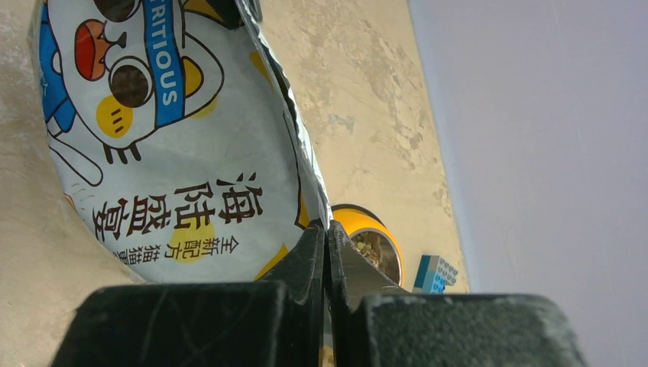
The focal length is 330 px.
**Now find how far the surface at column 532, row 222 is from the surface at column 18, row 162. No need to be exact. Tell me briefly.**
Roughly 75 cm in a straight line.

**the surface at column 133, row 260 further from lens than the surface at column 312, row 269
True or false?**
true

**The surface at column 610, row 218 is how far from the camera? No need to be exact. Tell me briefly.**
55 cm from the camera.

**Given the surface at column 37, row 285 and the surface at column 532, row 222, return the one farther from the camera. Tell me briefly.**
I think the surface at column 532, row 222.

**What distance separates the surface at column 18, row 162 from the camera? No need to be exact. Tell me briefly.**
Maybe 29 cm.

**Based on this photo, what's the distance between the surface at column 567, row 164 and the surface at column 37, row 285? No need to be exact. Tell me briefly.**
They're about 74 cm apart.

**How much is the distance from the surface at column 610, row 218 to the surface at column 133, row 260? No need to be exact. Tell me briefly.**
Somewhere around 68 cm.

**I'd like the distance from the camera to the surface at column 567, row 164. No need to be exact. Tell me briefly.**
Close to 58 cm.

